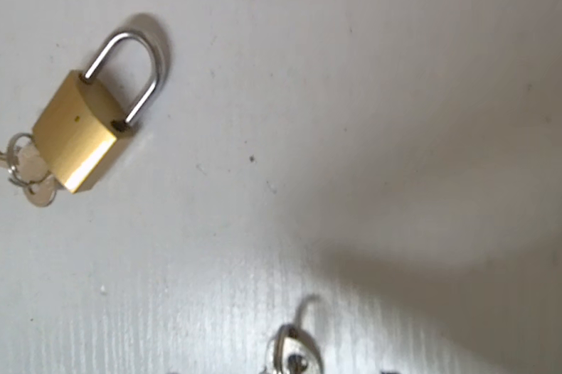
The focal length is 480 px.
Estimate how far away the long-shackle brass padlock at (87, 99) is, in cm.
13.1
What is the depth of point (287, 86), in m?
0.119
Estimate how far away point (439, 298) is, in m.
0.109
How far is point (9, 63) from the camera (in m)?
0.158
